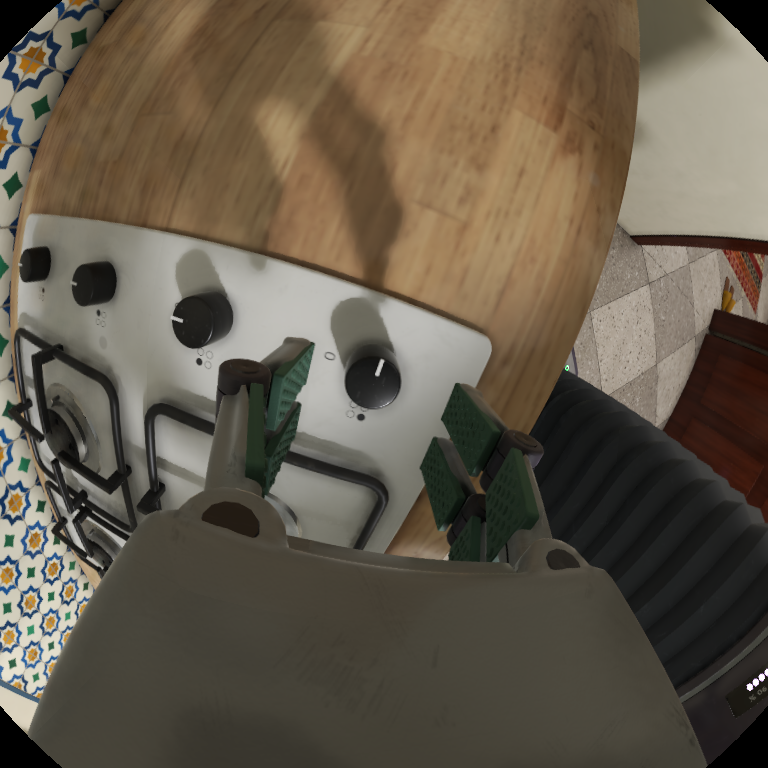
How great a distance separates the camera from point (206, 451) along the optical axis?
8.70 inches

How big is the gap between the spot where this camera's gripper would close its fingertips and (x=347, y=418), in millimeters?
90

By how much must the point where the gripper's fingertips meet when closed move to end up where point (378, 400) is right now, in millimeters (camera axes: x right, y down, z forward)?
(2, -8, 53)

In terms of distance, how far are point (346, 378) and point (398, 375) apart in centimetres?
3.0

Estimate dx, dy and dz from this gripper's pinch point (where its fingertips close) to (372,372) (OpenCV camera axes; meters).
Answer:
(-0.002, -0.025, 0.046)

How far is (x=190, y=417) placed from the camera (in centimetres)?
19.4

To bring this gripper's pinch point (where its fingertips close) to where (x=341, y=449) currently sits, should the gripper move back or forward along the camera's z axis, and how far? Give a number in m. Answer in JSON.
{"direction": "forward", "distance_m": 0.096}

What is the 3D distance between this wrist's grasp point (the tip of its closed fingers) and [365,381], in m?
0.052

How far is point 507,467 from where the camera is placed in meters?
0.083

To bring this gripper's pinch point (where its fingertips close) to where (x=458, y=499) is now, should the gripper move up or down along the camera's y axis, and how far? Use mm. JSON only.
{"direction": "down", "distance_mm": 25}

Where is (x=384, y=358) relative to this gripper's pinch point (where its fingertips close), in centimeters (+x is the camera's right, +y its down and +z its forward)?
(0.5, -3.3, 4.5)

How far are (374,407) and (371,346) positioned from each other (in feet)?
0.127

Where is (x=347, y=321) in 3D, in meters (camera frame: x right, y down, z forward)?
(-0.024, -0.040, 0.191)

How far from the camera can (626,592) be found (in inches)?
7.65

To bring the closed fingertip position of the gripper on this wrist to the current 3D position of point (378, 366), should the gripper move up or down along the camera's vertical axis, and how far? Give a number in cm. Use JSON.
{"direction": "up", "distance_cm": 2.8}

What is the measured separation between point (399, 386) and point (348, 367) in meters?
0.032

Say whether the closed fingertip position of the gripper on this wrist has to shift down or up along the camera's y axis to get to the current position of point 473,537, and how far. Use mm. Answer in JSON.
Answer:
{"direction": "down", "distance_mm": 32}

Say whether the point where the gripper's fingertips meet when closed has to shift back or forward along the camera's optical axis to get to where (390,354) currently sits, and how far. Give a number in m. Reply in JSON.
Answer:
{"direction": "forward", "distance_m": 0.060}

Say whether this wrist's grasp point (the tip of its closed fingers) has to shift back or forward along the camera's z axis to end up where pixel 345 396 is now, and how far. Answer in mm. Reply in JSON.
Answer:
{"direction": "forward", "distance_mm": 81}

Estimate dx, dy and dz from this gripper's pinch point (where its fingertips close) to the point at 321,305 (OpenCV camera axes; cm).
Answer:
(-3.5, -6.8, 5.8)
